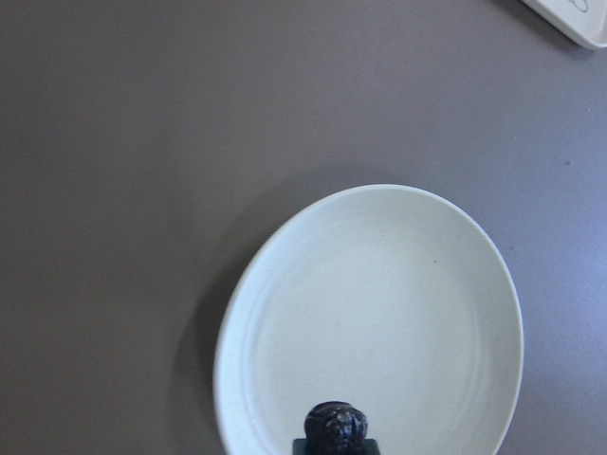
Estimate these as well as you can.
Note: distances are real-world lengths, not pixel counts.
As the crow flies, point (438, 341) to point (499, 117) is 17 cm.
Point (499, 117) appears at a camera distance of 33 cm.
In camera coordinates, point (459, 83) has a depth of 31 cm.
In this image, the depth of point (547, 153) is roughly 34 cm.
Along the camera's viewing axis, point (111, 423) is 22 cm out.
